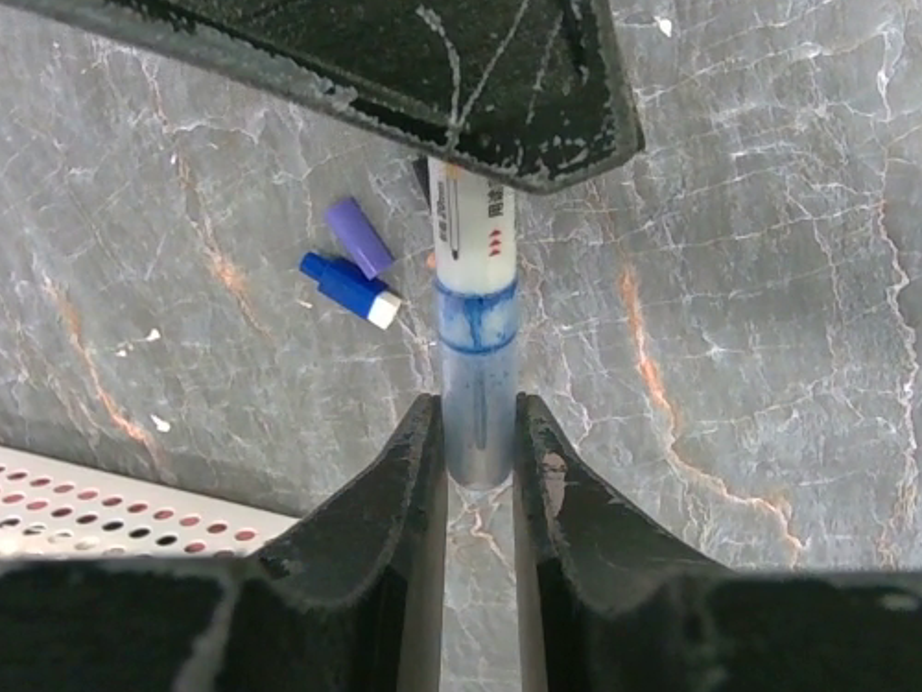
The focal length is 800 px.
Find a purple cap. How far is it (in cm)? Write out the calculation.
Location: (345, 220)
Opposite edges: (335, 203), (381, 272)
Span in the image = sqrt((381 - 335)^2 + (272 - 203)^2) = 83 px
Actual span: about 3.1 cm
Depth = focal length * actual span / span in the image = 800 * 3.1 / 83 = 29.9 cm
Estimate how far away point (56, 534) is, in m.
0.349
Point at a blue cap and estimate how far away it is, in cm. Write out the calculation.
Location: (356, 292)
Opposite edges: (303, 257), (395, 315)
Span in the image = sqrt((395 - 303)^2 + (315 - 257)^2) = 109 px
Actual span: about 4.3 cm
Depth = focal length * actual span / span in the image = 800 * 4.3 / 109 = 31.6 cm
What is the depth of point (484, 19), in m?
0.074
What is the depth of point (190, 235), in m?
0.333
